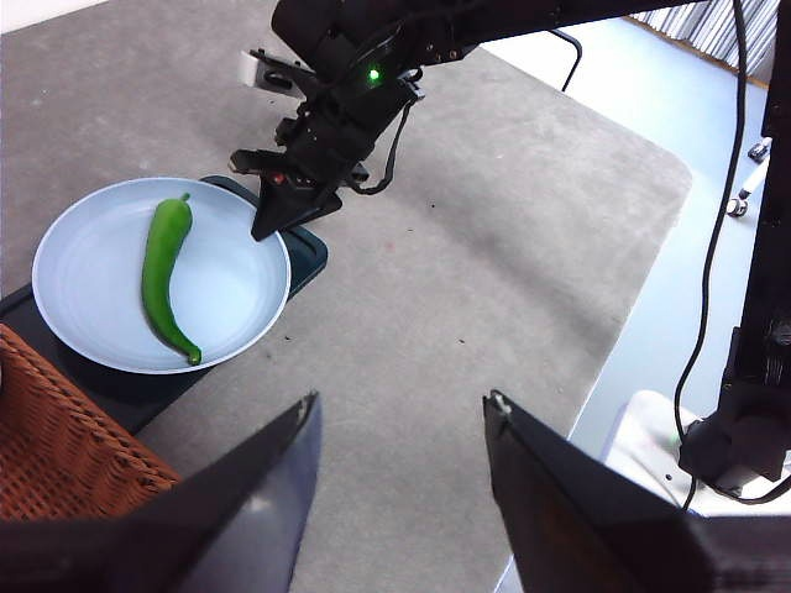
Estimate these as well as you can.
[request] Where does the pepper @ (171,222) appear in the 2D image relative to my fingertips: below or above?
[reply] Above
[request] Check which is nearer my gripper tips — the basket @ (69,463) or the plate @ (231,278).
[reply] The basket
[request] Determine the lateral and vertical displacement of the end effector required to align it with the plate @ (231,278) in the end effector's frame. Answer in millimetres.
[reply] Left: 161 millimeters, down: 95 millimeters
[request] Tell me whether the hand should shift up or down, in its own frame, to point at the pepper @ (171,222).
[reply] Down
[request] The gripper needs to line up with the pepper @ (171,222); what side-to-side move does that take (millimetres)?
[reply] Left: 213 millimeters
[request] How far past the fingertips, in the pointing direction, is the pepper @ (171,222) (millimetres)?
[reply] 391 millimeters
